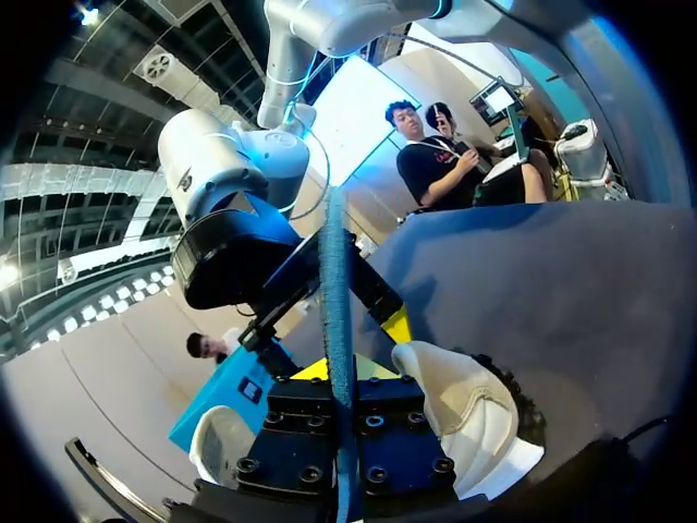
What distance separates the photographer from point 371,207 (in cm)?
206.4

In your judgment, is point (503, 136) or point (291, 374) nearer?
point (291, 374)

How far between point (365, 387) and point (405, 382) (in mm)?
17

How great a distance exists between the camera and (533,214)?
260 mm

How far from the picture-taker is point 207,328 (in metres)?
2.098

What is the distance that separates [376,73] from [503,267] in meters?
1.652

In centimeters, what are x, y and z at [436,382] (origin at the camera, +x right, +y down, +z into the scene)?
(3.7, 4.8, 8.1)

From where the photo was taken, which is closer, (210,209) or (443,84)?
(210,209)

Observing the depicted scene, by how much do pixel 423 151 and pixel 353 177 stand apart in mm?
884

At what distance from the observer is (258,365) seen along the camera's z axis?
0.516m

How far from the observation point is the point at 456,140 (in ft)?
3.704

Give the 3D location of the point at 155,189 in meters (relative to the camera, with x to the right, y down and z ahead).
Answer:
(-4.366, -1.775, 3.669)

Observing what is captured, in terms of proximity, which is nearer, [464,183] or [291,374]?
[291,374]

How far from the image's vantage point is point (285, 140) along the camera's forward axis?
0.916 ft

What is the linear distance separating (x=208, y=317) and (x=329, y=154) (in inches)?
82.35

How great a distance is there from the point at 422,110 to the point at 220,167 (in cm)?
169.1

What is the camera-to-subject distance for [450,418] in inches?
2.76

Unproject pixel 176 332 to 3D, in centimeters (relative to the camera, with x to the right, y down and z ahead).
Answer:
(-170.6, 66.4, 178.8)

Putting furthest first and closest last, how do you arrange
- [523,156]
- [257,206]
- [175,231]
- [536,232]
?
[175,231], [523,156], [536,232], [257,206]

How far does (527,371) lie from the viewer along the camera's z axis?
129 millimetres

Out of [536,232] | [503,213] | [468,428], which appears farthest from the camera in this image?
[503,213]

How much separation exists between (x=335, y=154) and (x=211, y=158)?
1.815 metres

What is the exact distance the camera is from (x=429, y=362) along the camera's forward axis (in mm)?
89
